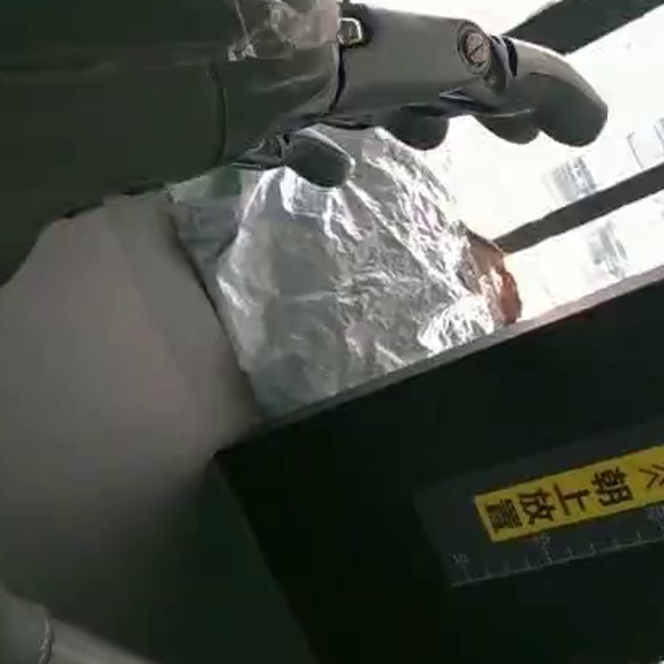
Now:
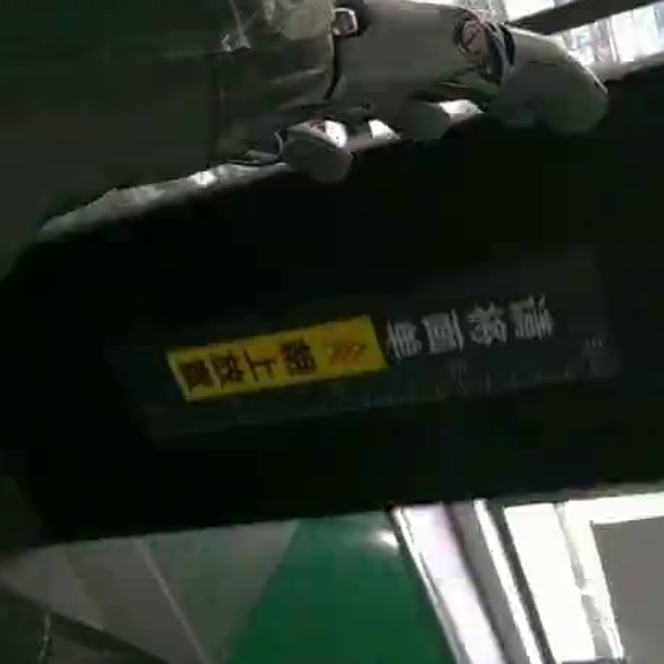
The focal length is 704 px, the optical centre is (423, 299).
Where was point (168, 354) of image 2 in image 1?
[475, 496]
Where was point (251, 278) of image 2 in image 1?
[562, 413]
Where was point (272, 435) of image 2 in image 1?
[584, 573]
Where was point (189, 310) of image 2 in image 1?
[498, 451]
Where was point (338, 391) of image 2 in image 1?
[656, 518]
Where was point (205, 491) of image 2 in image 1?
[510, 642]
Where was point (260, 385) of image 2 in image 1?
[571, 519]
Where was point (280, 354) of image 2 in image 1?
[592, 485]
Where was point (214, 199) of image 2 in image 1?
[524, 342]
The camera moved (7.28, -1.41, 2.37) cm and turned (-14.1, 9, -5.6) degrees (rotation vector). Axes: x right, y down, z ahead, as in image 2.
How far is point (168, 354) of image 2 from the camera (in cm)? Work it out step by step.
Match in image 1: (475, 496)
Lens distortion: small
Corrected for the turn = (475, 496) rotated by (14.1, -9, 5.6) degrees = (353, 317)
Shift in x = 353 - 168 = 185 px
Pixels from centre = 353 - 423 = -70 px
Depth = (focal length * move right - pixels from centre * move ahead) / shift = (704 * 7.28 - (-70) * 2.37) / 185 = (5125.12 - (-165.9)) / 185 = 5291.02 / 185 = 28.6 cm
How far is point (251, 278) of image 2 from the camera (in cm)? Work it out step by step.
Match in image 1: (562, 413)
Lens distortion: small
Corrected for the turn = (562, 413) rotated by (14.1, -9, 5.6) degrees = (445, 245)
Shift in x = 445 - 251 = 194 px
Pixels from centre = 445 - 423 = 22 px
Depth = (focal length * move right - pixels from centre * move ahead) / shift = (704 * 7.28 - 22 * 2.37) / 194 = (5125.12 - 52.14) / 194 = 5072.98 / 194 = 26.1 cm
